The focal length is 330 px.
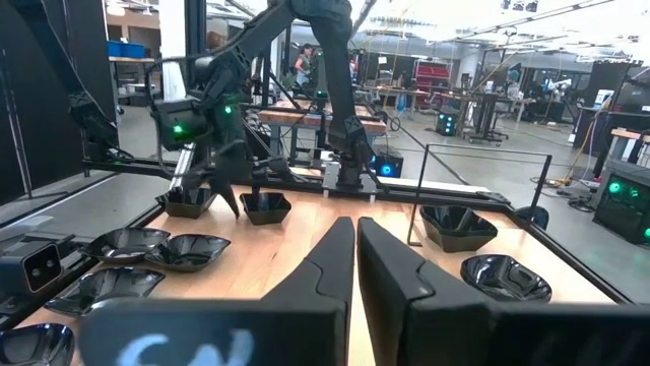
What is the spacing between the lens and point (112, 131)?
0.759 meters

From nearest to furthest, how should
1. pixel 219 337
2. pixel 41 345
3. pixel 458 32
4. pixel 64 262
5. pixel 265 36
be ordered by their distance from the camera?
pixel 219 337 < pixel 41 345 < pixel 64 262 < pixel 265 36 < pixel 458 32

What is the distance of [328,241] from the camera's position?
0.285 ft

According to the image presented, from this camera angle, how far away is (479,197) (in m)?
0.699

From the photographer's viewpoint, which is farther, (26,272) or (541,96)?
(541,96)

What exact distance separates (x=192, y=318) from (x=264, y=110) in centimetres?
217.6

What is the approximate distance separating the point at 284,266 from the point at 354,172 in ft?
1.031

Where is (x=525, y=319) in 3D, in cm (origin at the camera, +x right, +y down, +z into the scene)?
(2.2, 1.4, 3.5)

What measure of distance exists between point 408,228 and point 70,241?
480 millimetres

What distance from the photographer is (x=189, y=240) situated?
44.3cm

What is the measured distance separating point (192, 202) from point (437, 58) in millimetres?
3938

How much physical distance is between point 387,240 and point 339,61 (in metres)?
0.590

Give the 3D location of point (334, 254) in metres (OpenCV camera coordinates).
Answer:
(0.004, 0.016, 0.079)

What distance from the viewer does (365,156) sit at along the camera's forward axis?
700 millimetres

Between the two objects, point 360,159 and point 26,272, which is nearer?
point 26,272

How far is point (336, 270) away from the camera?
0.232 ft

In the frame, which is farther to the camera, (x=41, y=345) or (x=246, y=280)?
(x=246, y=280)

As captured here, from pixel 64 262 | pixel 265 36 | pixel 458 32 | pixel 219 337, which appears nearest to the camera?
pixel 219 337

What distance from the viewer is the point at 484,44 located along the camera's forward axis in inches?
149.30

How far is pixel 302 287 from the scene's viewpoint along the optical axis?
0.209ft

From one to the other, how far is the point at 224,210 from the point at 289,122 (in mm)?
1479

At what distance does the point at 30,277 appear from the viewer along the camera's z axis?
1.084 ft

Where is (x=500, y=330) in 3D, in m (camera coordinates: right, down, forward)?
(0.020, 0.016, 0.037)
